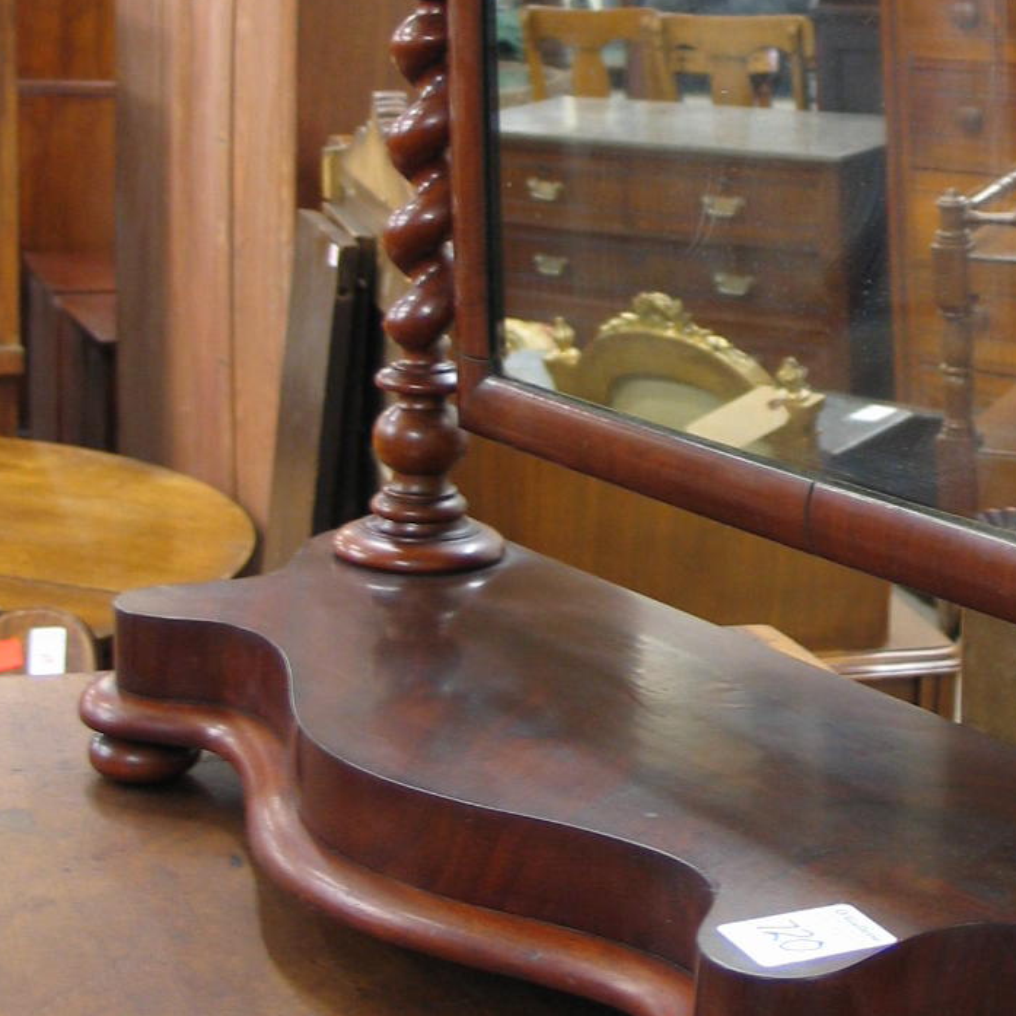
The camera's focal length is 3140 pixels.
What's the distance to the small white tag near (806, 935) from the camera position in centimetres?
about 125 centimeters

So how far is the small white tag near (806, 935) from the wooden base platform near (703, 857) in centimetres?
about 9 centimeters

From this vantage point, how far off is the wooden base platform near (703, 857) in centimetres?
about 133 centimeters

